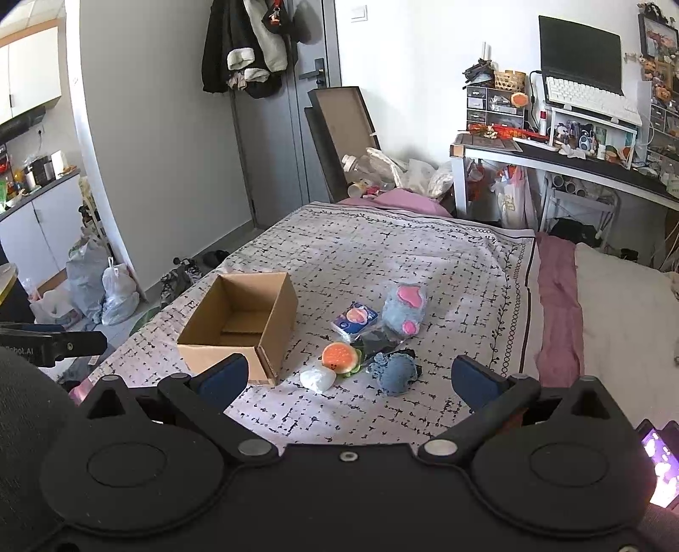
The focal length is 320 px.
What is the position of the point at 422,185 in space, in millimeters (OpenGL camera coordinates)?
(271, 347, -1100)

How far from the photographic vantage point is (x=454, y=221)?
87.8 cm

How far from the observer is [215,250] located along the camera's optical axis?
181.4 centimetres

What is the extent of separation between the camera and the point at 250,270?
30.67 inches

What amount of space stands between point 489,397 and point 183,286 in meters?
1.704

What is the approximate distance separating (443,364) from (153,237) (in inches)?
62.01

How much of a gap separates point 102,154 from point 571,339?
1.790 metres

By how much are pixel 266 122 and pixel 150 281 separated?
1105 millimetres

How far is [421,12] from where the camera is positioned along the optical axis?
0.933m

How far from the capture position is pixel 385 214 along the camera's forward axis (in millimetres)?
951

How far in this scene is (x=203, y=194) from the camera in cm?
167.3

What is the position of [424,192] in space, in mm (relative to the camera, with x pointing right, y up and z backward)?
(274, 315, -1093)

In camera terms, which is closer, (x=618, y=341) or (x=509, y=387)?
(x=509, y=387)

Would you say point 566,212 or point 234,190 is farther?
point 234,190

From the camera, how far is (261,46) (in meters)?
1.178

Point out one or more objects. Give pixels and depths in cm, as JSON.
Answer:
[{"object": "bed", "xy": [425, 255], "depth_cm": 74.8}, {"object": "small blue packet", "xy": [354, 321], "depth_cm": 55.5}, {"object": "orange round plush", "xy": [338, 358], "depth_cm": 47.3}, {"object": "cluttered desk", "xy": [573, 153], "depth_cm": 74.2}]

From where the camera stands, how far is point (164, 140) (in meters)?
1.330

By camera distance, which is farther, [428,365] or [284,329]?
[284,329]
